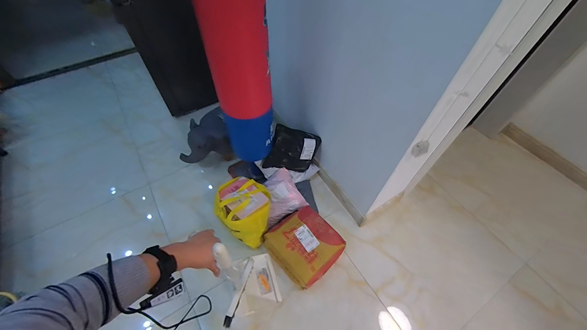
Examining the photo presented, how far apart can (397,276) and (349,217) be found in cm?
38.7

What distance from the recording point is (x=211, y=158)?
1.83 meters

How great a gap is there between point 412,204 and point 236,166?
3.770 ft

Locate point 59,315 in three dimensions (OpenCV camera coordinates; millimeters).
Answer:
(-289, 185, 306)

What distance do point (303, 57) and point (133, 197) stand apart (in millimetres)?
1406

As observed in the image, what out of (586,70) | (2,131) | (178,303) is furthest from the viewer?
(2,131)

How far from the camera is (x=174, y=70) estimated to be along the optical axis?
5.754ft

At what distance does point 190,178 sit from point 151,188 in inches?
9.69

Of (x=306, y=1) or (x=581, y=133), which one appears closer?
(x=306, y=1)

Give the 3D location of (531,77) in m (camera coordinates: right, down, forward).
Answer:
(1.392, -0.510, 1.454)

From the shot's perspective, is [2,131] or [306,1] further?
[2,131]

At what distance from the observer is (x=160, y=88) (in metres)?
1.79

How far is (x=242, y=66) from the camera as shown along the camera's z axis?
2.985ft

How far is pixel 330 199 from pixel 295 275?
1.721 ft

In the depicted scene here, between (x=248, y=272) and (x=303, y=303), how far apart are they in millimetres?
331

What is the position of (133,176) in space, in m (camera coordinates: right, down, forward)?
(-1.077, 0.077, 1.671)

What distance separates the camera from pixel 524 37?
28.21 inches

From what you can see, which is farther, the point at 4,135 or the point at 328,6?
the point at 4,135

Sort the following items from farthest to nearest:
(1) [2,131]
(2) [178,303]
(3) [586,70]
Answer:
1. (1) [2,131]
2. (3) [586,70]
3. (2) [178,303]

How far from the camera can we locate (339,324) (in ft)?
3.91

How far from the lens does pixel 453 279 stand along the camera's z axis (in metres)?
1.28

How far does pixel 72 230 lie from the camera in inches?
60.25

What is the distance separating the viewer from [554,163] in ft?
5.82
